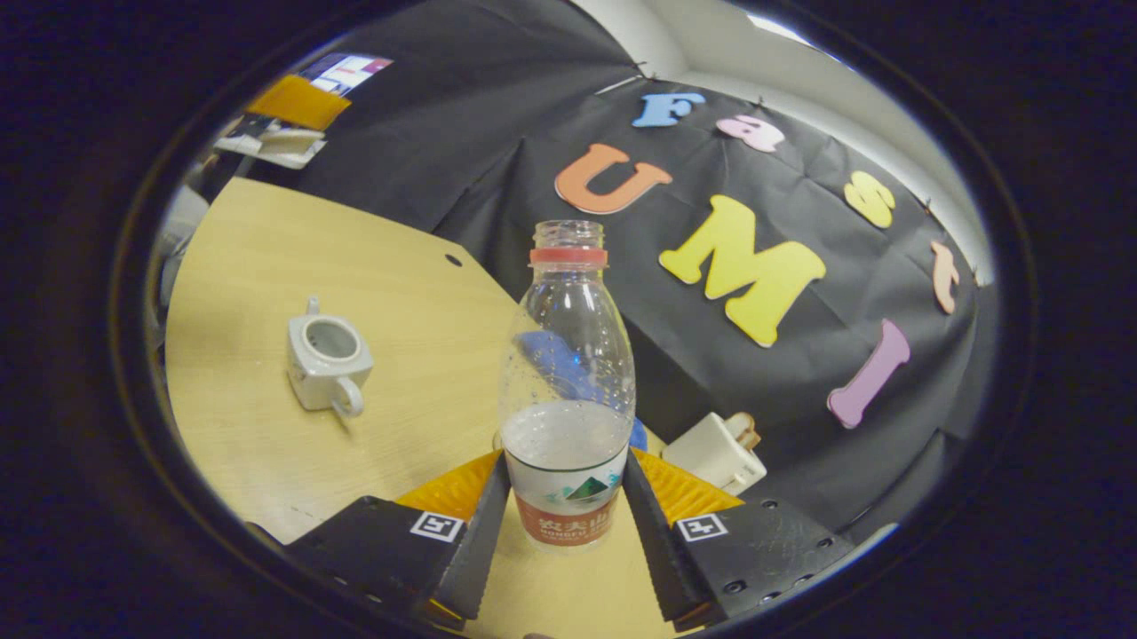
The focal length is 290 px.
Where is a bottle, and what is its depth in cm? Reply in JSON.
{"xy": [566, 405], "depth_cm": 10.0}
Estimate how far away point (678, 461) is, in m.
0.455
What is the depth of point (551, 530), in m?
0.112
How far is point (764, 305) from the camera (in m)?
0.539
